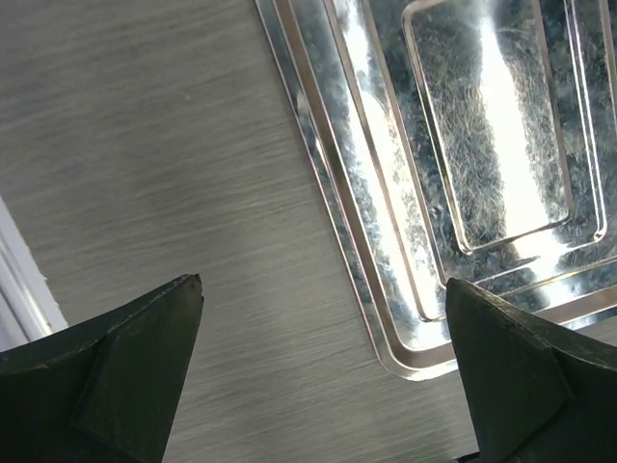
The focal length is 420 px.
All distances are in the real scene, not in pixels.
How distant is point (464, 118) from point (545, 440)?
0.245 m

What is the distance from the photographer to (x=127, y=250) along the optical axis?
30.5 centimetres

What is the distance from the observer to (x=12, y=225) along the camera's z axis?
0.984 feet

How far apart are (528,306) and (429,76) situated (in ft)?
0.636

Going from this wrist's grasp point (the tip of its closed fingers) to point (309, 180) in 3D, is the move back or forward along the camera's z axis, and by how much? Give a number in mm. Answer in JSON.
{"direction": "forward", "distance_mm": 144}

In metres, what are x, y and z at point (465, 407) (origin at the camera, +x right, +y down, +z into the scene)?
(0.133, 0.149, 0.344)

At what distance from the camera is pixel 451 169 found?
29.2 cm

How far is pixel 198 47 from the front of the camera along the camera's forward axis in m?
0.271

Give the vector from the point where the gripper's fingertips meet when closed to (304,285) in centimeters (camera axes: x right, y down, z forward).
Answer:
(-0.8, 2.2, 16.4)

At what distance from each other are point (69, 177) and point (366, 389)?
272 mm

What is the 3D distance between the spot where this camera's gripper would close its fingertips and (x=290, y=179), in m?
0.155

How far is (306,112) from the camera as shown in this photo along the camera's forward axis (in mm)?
281

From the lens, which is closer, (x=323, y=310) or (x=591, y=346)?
(x=591, y=346)

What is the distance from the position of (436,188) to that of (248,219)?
13.7 cm

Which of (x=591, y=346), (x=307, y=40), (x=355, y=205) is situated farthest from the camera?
(x=355, y=205)

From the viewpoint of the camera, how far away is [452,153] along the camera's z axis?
290 millimetres

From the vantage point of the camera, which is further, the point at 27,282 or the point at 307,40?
the point at 27,282

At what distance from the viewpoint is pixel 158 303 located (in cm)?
11.5

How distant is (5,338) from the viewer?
32.5 centimetres

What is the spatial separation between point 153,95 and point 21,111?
87 millimetres

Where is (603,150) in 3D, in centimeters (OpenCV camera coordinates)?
(21.5, -5.9, 29.0)

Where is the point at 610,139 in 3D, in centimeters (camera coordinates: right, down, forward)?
(21.8, -6.7, 28.8)

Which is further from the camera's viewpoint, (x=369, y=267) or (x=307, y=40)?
(x=369, y=267)

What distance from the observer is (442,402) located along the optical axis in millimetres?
343

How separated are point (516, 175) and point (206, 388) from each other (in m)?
0.288

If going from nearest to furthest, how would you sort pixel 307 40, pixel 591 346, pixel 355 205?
1. pixel 591 346
2. pixel 307 40
3. pixel 355 205

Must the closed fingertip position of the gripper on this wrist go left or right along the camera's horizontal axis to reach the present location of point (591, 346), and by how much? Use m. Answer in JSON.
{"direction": "right", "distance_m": 0.053}
